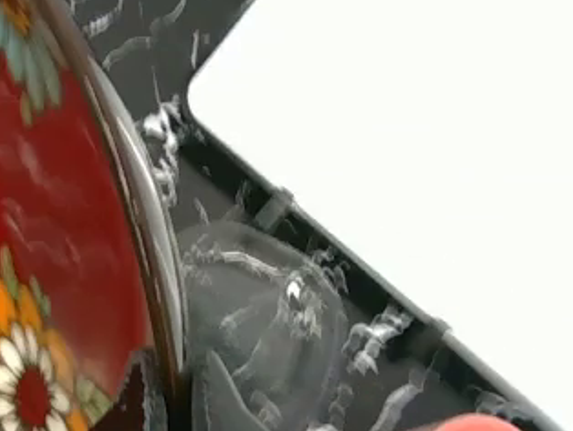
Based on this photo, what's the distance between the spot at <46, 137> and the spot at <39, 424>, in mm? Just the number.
97
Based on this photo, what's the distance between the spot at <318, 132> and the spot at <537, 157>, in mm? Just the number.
147
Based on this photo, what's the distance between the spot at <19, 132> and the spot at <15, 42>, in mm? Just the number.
26
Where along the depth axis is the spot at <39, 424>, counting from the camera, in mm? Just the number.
212
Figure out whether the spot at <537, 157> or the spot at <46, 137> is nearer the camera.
spot at <46, 137>
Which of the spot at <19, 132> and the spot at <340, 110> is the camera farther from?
spot at <340, 110>
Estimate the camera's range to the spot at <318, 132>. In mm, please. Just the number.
506
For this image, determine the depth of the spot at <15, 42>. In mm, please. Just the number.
162
